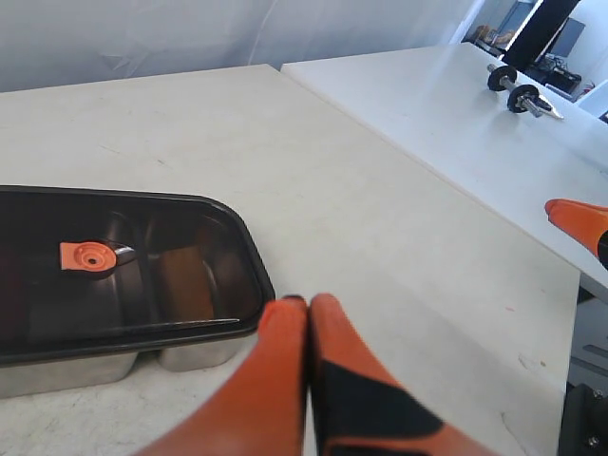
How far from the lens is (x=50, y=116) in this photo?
543 mm

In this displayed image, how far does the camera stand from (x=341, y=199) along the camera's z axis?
25.93 inches

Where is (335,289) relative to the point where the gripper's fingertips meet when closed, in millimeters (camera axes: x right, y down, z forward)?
(34, 58, 388)

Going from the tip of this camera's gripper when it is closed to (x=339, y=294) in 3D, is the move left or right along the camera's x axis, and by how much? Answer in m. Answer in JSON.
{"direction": "right", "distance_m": 0.038}

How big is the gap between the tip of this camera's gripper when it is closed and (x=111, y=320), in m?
0.269

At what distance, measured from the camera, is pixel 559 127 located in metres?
1.521

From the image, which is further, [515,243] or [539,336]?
[515,243]

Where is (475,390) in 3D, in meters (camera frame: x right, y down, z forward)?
(0.173, 0.184, 0.473)

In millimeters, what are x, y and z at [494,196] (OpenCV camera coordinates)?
(353, -20, 865)

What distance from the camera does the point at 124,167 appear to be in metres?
0.525

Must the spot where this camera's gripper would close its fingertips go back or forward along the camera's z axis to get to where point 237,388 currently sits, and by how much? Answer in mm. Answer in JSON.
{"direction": "back", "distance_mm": 44}

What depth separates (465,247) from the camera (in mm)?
694

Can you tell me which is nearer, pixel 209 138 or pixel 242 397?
pixel 242 397

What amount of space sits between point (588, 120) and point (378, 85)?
117.8 cm

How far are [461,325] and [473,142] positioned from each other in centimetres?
61.9

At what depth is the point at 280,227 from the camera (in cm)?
55.3

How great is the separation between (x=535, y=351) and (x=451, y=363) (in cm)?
14.2

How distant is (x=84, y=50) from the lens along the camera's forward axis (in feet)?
2.157

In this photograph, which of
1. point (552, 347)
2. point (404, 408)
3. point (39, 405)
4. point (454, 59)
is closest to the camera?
point (404, 408)

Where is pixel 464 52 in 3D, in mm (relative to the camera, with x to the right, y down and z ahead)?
(654, -625, 1909)

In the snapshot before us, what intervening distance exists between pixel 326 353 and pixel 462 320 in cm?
51.3

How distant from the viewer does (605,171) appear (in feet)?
4.357

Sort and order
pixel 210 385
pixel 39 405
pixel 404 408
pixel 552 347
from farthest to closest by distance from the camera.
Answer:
pixel 552 347 > pixel 210 385 > pixel 39 405 > pixel 404 408

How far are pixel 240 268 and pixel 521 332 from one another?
1.264 feet

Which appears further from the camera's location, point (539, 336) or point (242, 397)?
point (539, 336)

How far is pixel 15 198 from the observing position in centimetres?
34.7

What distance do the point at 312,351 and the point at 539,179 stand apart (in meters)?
1.081
